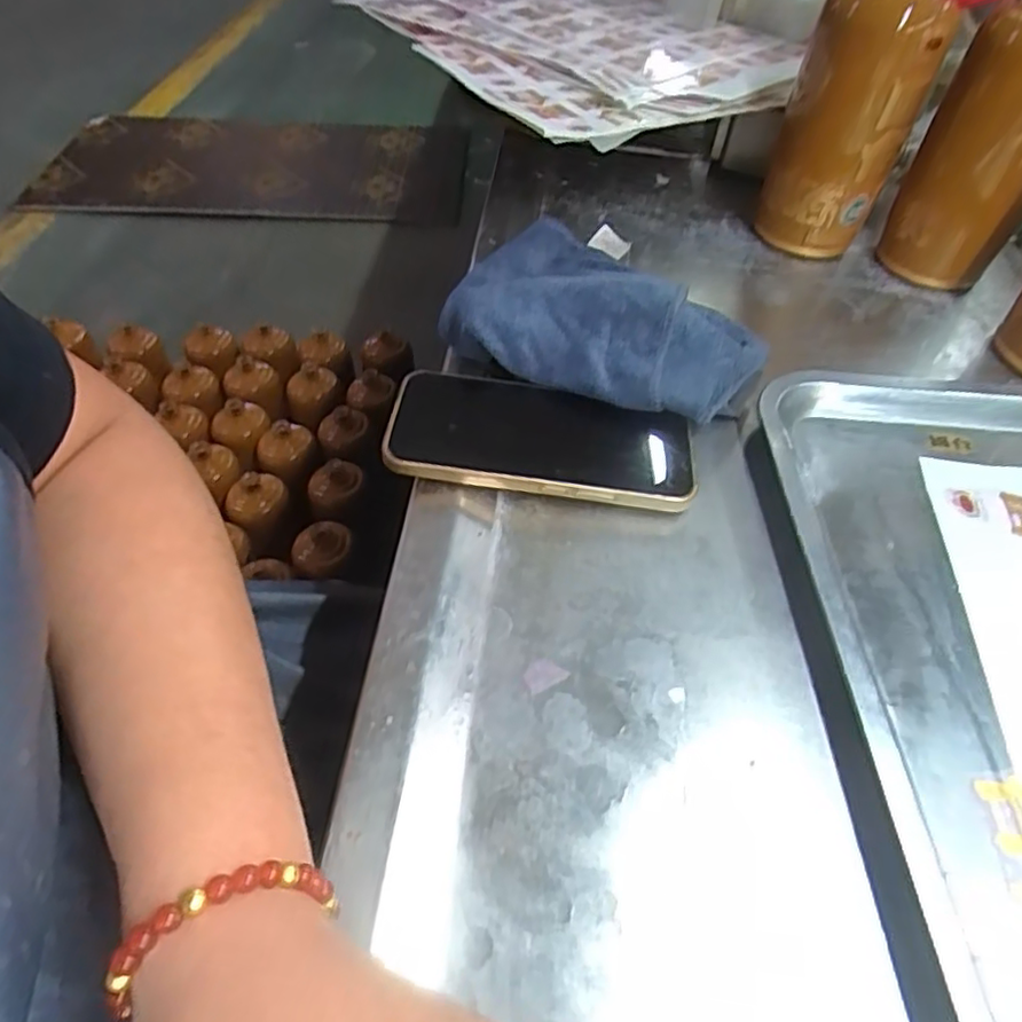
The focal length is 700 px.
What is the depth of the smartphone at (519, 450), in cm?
37.2
